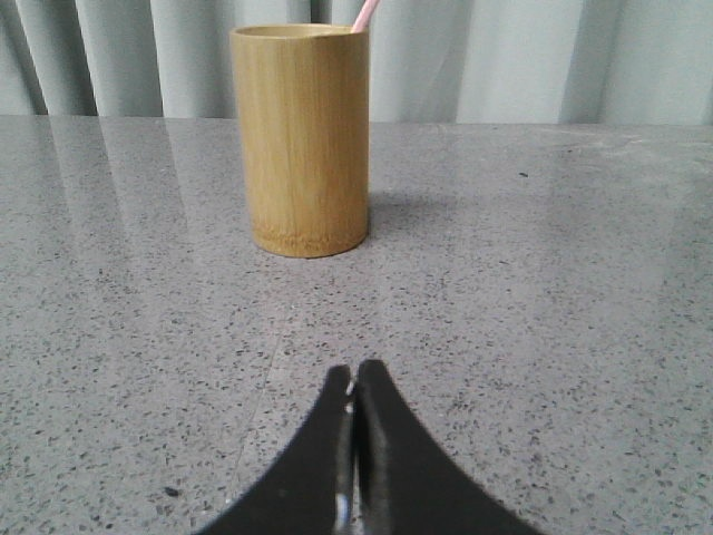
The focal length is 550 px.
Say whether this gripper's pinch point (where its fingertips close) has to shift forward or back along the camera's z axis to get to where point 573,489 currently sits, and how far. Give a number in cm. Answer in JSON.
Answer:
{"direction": "forward", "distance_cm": 7.3}

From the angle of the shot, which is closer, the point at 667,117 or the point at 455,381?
the point at 455,381

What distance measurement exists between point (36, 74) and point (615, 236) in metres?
0.67

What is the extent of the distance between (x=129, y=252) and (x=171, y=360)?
124mm

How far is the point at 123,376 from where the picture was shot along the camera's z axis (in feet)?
0.80

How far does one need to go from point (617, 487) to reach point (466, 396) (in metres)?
0.06

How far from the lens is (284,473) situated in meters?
0.07

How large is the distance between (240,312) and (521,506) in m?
0.16

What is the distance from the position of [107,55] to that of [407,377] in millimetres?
601

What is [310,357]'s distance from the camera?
0.834 feet

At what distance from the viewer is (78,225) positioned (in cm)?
38.7

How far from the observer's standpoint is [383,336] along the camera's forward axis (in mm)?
268

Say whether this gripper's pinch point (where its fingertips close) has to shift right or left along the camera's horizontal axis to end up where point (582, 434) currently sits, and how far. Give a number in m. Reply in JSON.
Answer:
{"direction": "right", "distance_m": 0.085}

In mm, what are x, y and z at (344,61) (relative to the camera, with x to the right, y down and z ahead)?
(-4, -104, 297)

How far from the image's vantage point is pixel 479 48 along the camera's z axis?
65.7cm

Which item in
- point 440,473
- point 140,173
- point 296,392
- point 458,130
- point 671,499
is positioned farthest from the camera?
point 458,130

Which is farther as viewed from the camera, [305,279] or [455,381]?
[305,279]

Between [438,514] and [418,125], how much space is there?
2.013 feet

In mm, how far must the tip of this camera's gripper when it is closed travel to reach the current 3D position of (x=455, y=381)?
131

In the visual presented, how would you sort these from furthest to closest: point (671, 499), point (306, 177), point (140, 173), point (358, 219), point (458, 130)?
point (458, 130)
point (140, 173)
point (358, 219)
point (306, 177)
point (671, 499)

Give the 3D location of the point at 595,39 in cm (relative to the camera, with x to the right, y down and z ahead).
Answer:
(27.3, -24.2, 62.3)

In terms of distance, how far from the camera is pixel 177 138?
58.9 cm

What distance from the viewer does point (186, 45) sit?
25.40 inches

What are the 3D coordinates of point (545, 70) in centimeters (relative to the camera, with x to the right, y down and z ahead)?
(22.1, -21.1, 63.5)

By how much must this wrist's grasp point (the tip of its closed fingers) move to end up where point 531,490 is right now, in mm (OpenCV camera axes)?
(58, 49, 72)

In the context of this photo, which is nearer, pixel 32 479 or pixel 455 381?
pixel 32 479

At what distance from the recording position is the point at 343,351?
0.845 ft
